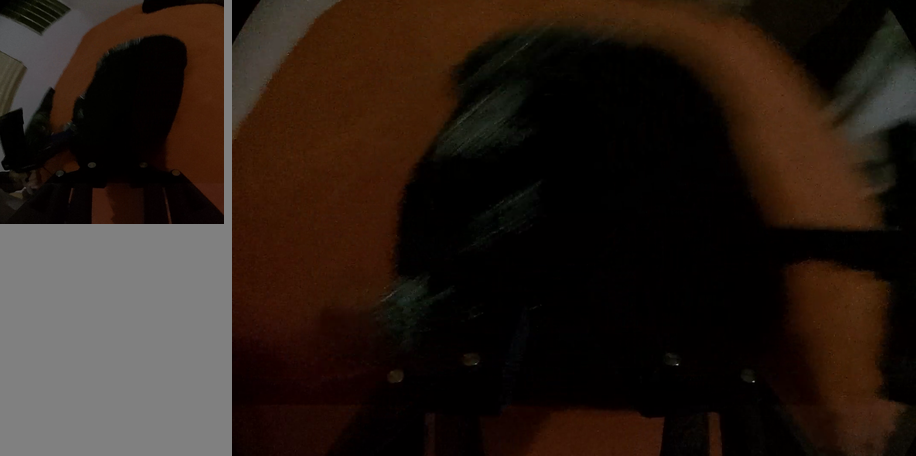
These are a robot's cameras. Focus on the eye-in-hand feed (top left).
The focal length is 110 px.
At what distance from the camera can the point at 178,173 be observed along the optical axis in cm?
5.7

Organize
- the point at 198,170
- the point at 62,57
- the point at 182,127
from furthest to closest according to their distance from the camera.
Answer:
the point at 62,57 > the point at 182,127 > the point at 198,170

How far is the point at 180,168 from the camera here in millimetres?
102

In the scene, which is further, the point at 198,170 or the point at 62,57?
the point at 62,57

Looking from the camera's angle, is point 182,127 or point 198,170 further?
point 182,127

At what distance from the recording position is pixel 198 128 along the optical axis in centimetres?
10.3

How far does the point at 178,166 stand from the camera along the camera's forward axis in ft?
0.345

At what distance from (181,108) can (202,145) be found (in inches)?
2.43

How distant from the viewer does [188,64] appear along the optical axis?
0.445 feet

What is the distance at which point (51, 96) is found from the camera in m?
0.709

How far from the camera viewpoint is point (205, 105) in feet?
0.335

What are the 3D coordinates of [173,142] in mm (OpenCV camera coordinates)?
(84, 41, 123)

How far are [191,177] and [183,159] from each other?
0.029 metres

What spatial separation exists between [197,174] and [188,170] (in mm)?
15

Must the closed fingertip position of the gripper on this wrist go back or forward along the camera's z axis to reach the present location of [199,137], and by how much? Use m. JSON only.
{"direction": "back", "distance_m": 0.028}

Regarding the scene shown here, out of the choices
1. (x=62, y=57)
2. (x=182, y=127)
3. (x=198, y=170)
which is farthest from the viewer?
(x=62, y=57)

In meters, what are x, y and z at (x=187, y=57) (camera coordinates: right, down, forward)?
(0.137, -0.103, 0.141)

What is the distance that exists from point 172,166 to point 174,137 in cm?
4.1

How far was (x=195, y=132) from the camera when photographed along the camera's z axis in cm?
10.4

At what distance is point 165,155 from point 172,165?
1.7 centimetres

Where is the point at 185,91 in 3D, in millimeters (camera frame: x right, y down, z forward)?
(111, -33, 131)

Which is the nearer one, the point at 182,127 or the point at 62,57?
the point at 182,127

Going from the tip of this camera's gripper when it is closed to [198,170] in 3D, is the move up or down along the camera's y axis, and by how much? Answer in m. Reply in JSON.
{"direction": "down", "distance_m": 0.031}

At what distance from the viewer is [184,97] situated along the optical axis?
0.129 m

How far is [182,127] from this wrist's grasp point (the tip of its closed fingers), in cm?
9.1

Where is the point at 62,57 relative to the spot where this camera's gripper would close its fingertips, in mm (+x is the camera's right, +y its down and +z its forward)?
(-488, -571, 717)

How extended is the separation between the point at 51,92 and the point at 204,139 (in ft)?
2.954
